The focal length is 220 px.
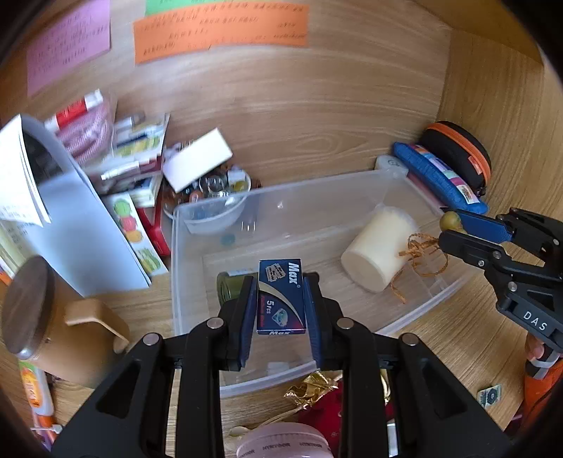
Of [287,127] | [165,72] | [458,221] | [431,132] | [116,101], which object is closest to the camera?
[458,221]

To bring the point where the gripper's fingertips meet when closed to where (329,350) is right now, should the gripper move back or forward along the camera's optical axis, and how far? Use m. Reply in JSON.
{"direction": "back", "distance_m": 0.063}

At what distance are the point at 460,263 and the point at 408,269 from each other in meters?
0.10

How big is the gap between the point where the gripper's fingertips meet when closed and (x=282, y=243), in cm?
12.3

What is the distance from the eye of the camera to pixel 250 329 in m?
0.09

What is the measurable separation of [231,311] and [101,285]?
214 millimetres

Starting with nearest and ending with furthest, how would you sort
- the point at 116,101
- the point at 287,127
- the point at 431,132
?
the point at 116,101 < the point at 287,127 < the point at 431,132

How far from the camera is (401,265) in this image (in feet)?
0.57

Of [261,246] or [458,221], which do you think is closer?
[458,221]

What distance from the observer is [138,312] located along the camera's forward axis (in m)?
0.18

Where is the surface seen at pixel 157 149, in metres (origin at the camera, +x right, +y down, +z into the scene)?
(-0.102, -0.065, 0.149)

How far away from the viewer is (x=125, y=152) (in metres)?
0.14

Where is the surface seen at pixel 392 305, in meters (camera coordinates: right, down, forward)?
(0.115, 0.081, 0.193)

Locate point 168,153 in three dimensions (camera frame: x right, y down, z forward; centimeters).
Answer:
(-12.5, -8.2, 20.6)

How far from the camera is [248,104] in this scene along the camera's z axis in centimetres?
23.9

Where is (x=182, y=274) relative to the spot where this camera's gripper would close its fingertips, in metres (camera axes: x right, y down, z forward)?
(-0.074, 0.000, 0.018)

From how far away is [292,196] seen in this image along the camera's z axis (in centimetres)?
21.7

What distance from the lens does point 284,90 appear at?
0.787ft

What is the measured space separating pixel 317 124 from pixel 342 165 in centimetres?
9.3

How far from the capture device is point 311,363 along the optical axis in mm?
99

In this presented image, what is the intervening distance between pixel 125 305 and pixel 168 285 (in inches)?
2.38

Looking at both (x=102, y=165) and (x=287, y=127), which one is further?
(x=287, y=127)

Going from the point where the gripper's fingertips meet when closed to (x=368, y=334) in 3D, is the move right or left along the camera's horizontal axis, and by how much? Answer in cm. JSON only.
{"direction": "right", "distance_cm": 3.3}

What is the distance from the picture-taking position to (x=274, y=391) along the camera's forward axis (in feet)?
0.46

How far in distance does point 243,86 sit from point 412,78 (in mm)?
294

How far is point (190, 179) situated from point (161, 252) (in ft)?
0.28
